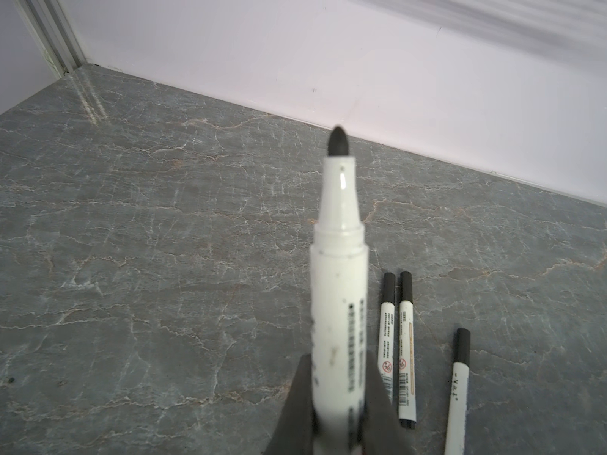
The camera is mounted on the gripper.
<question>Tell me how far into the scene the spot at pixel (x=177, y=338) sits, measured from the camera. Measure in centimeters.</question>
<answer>About 23.6 centimeters.</answer>
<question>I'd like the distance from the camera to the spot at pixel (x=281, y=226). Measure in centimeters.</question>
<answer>About 31.4 centimeters.</answer>
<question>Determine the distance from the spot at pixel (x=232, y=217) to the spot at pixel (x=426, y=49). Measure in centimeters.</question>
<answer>About 34.9 centimeters.</answer>
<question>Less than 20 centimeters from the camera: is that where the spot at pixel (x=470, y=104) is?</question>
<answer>No.</answer>
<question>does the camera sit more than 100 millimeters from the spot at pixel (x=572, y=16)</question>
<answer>Yes.</answer>
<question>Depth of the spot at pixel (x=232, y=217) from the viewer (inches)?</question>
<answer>About 12.3 inches.</answer>
